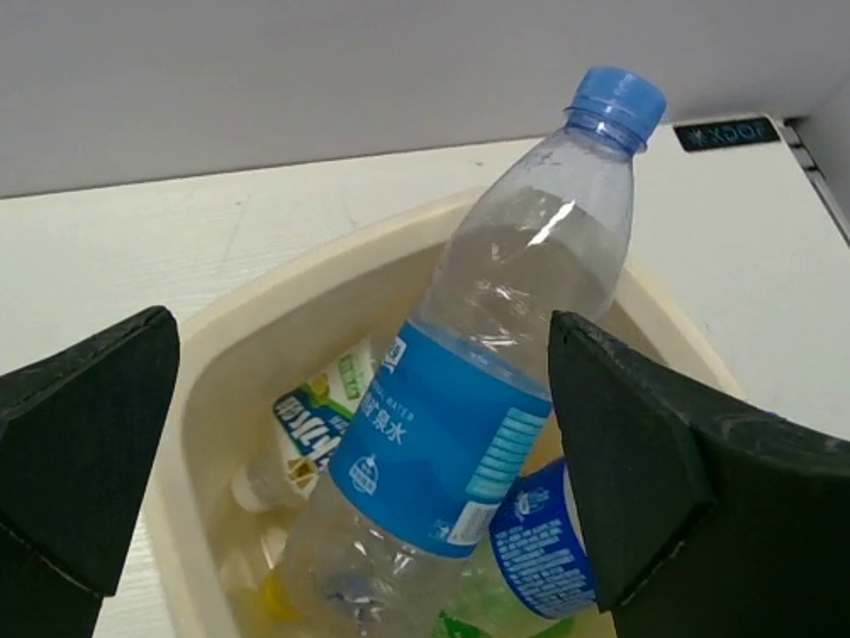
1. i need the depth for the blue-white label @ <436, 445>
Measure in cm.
22.1 cm
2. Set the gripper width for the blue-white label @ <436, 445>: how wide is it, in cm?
5.9 cm
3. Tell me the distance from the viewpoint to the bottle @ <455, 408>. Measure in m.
0.218 m
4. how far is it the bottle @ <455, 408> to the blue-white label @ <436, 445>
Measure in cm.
1.4 cm
